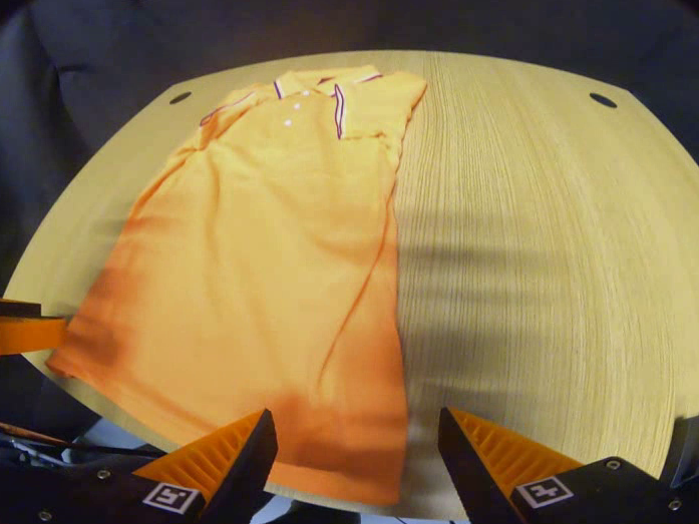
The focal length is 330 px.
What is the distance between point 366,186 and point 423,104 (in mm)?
197

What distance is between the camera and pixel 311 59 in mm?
547

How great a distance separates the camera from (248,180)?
0.292 m

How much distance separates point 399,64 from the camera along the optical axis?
467mm

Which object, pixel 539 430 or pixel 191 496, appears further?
pixel 539 430

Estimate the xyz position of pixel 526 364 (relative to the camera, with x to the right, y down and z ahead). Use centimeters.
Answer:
(11.0, 7.0, 16.9)

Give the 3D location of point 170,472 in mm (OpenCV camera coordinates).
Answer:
(-63, 82, 76)

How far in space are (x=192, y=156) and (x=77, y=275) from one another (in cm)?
21.0

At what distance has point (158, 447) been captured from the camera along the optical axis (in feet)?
0.544

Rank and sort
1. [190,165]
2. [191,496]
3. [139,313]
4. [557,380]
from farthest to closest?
[190,165] → [139,313] → [557,380] → [191,496]

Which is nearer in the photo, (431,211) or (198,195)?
(431,211)

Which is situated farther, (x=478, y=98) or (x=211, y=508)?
(x=478, y=98)

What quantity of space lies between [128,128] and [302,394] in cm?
69.9

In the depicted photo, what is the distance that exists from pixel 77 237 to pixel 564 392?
0.540 metres

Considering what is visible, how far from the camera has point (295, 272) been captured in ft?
0.745

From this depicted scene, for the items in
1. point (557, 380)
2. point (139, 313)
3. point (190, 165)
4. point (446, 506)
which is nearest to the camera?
point (446, 506)

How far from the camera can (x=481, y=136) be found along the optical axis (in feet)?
0.992

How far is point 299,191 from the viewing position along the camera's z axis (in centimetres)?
27.2

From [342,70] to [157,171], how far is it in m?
0.344

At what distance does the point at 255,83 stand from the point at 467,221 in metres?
0.512

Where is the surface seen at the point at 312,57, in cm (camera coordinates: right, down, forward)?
(-7.7, -49.8, 55.6)

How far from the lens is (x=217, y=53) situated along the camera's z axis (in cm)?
56.3

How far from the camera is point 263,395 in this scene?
0.179 metres
